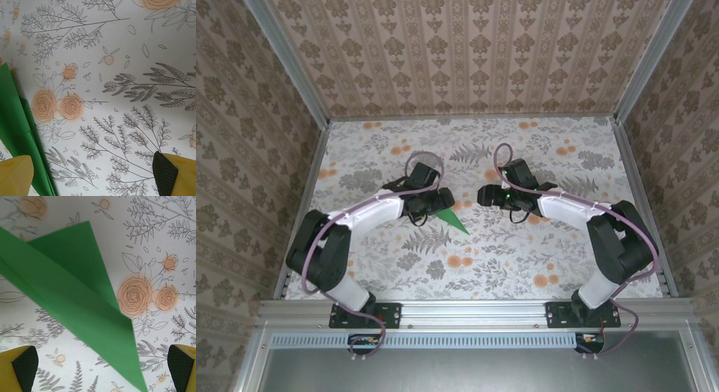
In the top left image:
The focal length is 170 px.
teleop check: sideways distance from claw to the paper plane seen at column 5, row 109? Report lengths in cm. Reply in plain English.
Measured sideways from the fingers, the position of the paper plane seen at column 5, row 109 is 11.7 centimeters to the left.
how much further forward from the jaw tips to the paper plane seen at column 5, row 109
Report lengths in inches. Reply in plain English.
Only counting the approach direction, the paper plane seen at column 5, row 109 is forward of the fingertip plane by 5.0 inches.
